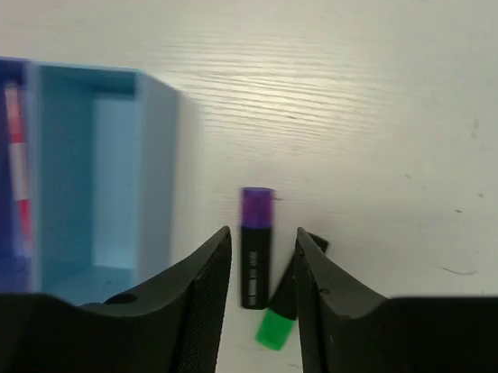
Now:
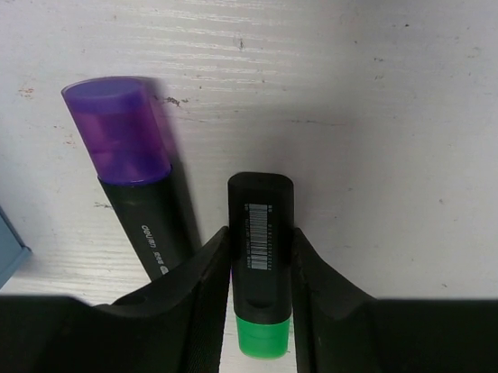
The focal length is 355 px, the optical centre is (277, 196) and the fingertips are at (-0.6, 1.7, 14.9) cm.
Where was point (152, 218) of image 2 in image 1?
[257, 247]
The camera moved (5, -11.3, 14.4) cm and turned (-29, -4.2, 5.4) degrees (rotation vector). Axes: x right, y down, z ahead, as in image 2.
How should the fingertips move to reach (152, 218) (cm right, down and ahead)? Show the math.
In image 1: (257, 247)
Lens distortion: small
With the camera's turn undone = (257, 247) rotated by (29, 4.2, -5.4) degrees = (279, 62)
Shift in y = 62 - 218 = -156 px
Pixels from centre = 62 - 196 = -134 px
Depth = (focal length * move down - pixels from centre * move ahead) / shift = (355 * (-11.3) - (-134) * 14.4) / (-156) = (-4011.5 - (-1929.6)) / (-156) = -2081.9 / (-156) = 13.3 cm
Right of the camera = (x - centre x) * depth / focal length = (152 - 277) * 13.3 / 355 = -4.7 cm
Down from the camera = (y - centre y) * depth / focal length = (218 - 196) * 13.3 / 355 = 0.8 cm
Offset = (right, down, depth) - fingertips = (-4.7, 0.8, 13.3) - (-0.6, 1.7, 14.9) = (-4.1, -0.9, -1.6) cm
Between the fingers? maybe
